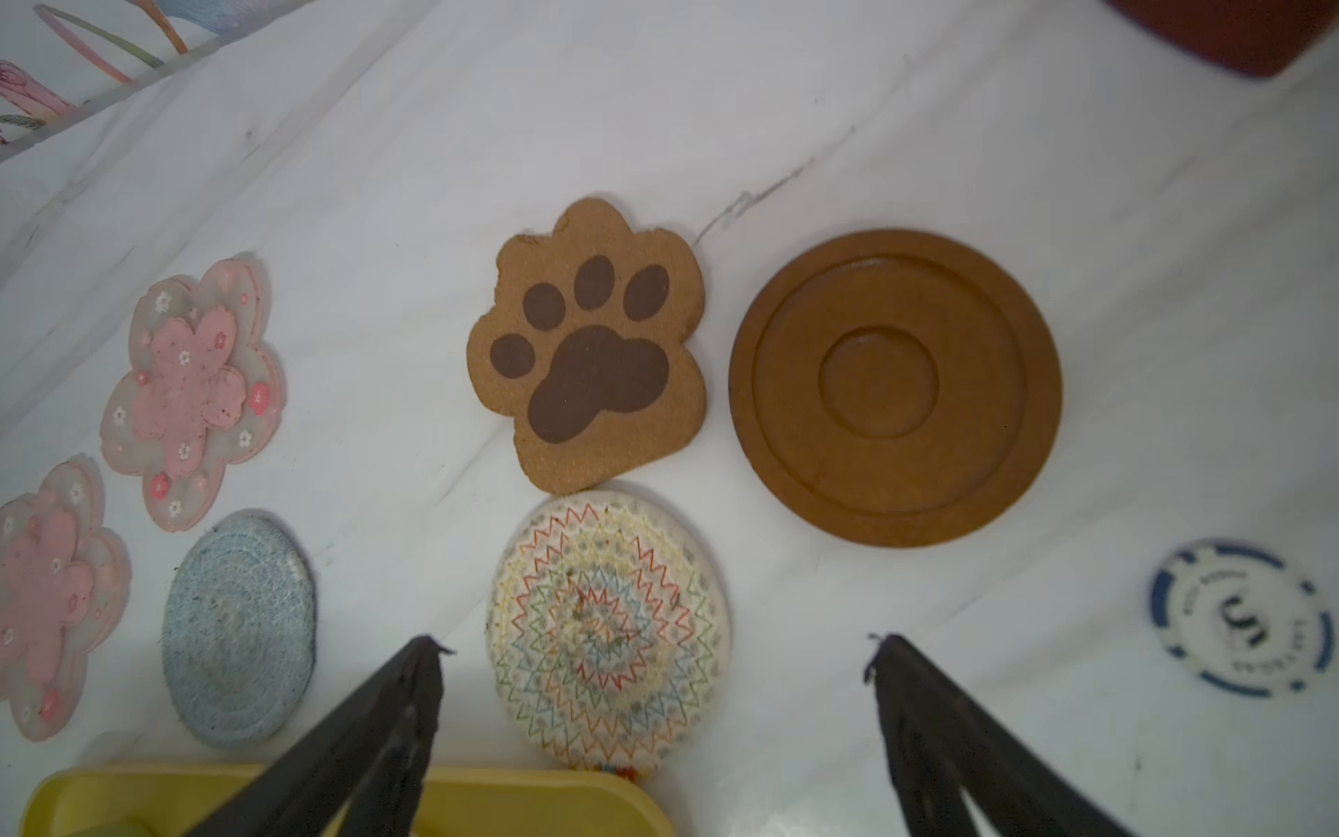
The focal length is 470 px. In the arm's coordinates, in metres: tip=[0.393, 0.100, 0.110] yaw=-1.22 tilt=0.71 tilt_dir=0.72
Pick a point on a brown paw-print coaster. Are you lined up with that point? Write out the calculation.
Brown paw-print coaster: pixel (583, 364)
Going straight down, the gripper lands at: (719, 577)
Offset right in the picture ≈ -0.056 m
Offset up in the picture ≈ 0.085 m
Picture right, in the arm's axes = (cos(yaw), sin(yaw)) = (cos(-1.22), sin(-1.22)) = (0.344, -0.939)
Picture up, in the arm's axes = (-sin(yaw), cos(yaw)) = (0.939, 0.344)
Move = offset right × picture right + offset up × picture up = -0.056 × (0.344, -0.939) + 0.085 × (0.939, 0.344) = (0.061, 0.082) m
New position = tip + move = (0.393, 0.100) + (0.061, 0.082) = (0.454, 0.182) m
Length of the move = √(0.061² + 0.082²) = 0.102 m
Lined up (within 0.02 m)? 0.102 ≥ 0.02, so no
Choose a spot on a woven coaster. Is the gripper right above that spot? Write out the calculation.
Woven coaster: pixel (607, 629)
Going straight down, the gripper lands at: (719, 577)
Offset right in the picture ≈ -0.047 m
Offset up in the picture ≈ -0.020 m
Picture right, in the arm's axes = (cos(yaw), sin(yaw)) = (cos(-1.22), sin(-1.22)) = (0.344, -0.939)
Picture up, in the arm's axes = (-sin(yaw), cos(yaw)) = (0.939, 0.344)
Move = offset right × picture right + offset up × picture up = -0.047 × (0.344, -0.939) + (-0.020) × (0.939, 0.344) = (-0.035, 0.037) m
New position = tip + move = (0.393, 0.100) + (-0.035, 0.037) = (0.358, 0.137) m
Length of the move = √((-0.035)² + 0.037²) = 0.051 m
Lined up (within 0.02 m)? 0.051 ≥ 0.02, so no
